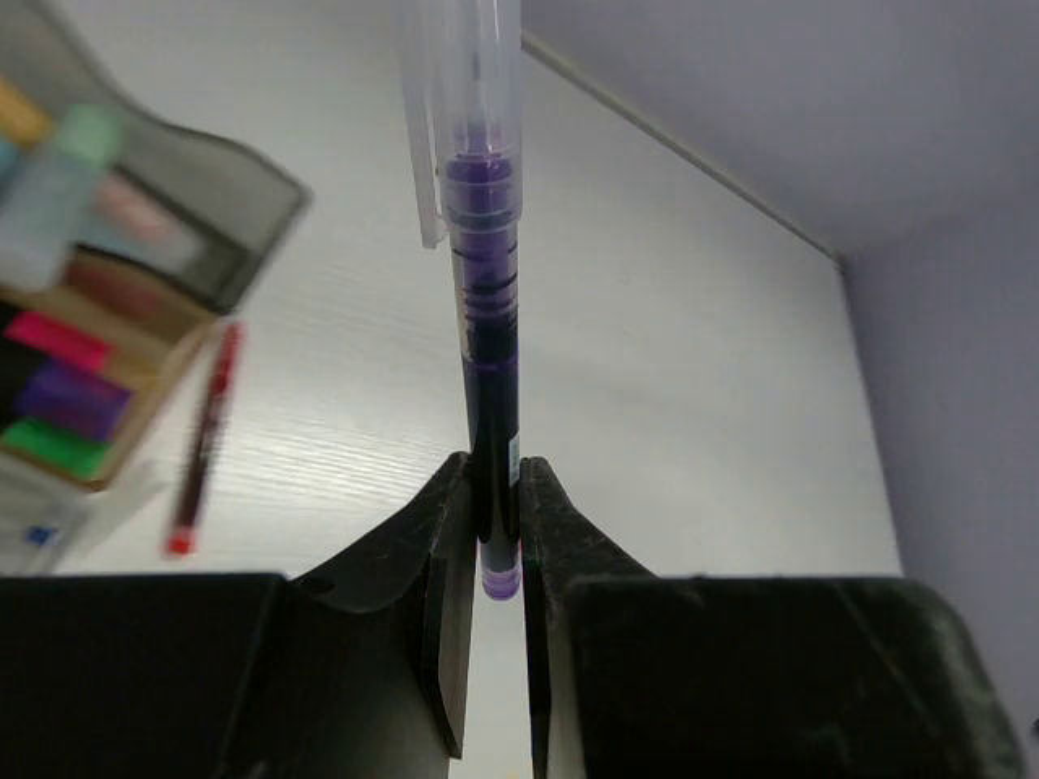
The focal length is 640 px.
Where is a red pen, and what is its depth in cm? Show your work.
Location: (215, 404)
Edges: (177, 556), (234, 321)
Size in the image = √((234 - 177)² + (556 - 321)²) = 242 px
Actual size ≈ 11.7 cm
Depth = focal length × actual size / size in the image = 640 × 11.7 / 242 = 30.9 cm
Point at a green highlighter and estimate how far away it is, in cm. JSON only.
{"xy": [77, 455], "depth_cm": 24.2}
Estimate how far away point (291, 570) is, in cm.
30.9
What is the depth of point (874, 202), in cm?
82.1
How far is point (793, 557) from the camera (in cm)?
60.0
